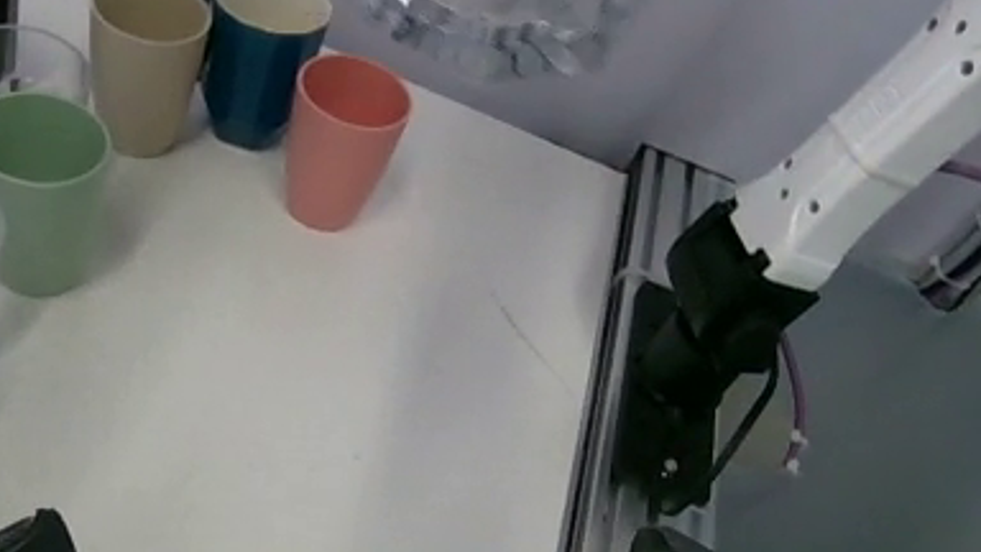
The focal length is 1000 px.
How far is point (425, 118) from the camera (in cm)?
84.5
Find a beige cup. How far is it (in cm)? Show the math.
Position in the image: (146, 21)
Endpoints: (93, 66), (200, 66)
Size in the image = 200 - 93 = 107 px
Actual size ≈ 7.0 cm
Distance = focal length * actual size / size in the image = 1000 * 7.0 / 107 = 65.4 cm
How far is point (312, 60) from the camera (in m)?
0.666
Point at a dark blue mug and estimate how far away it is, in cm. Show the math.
Position in the image: (272, 11)
Endpoints: (205, 66), (322, 39)
Size in the image = sqrt((322 - 205)^2 + (66 - 39)^2) = 120 px
Actual size ≈ 8.6 cm
Distance = focal length * actual size / size in the image = 1000 * 8.6 / 120 = 71.7 cm
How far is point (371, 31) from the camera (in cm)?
89.0
